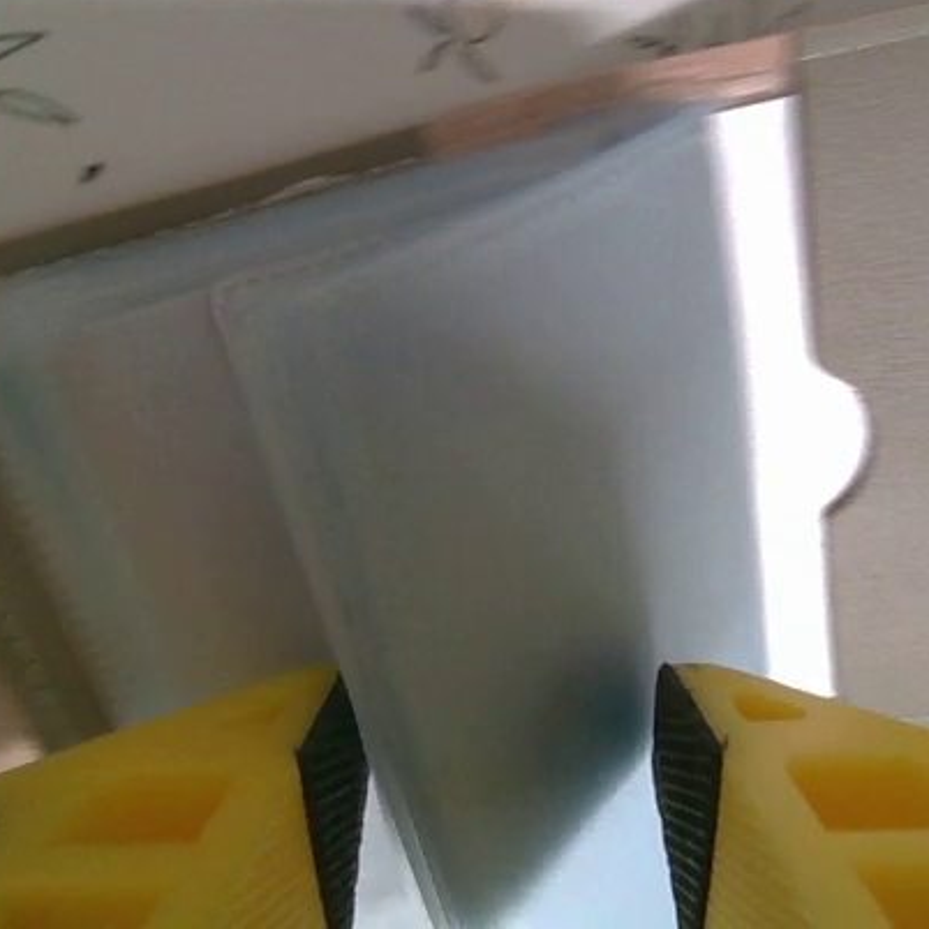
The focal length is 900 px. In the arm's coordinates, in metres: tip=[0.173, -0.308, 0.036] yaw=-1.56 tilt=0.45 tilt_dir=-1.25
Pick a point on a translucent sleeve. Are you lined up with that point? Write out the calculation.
Translucent sleeve: pixel (511, 444)
Where the gripper would land: (502, 690)
Error right in the image: about 0.003 m
Error up in the image: about 0.026 m
Image right, in the arm's axes = (cos(yaw), sin(yaw)) = (cos(-1.56), sin(-1.56)) = (0.011, -1.000)
Image up, in the arm's axes = (-sin(yaw), cos(yaw)) = (1.000, 0.011)
Move = error right * image right + error up * image up = 0.003 * (0.011, -1.000) + 0.026 * (1.000, 0.011) = (0.026, -0.003) m
Target = tip + move = (0.173, -0.308) + (0.026, -0.003) = (0.199, -0.311) m
Distance to move = sqrt(0.026^2 + (-0.003)^2) = 0.026 m
Lined up (within 0.02 m)? 0.026 >= 0.02, so no
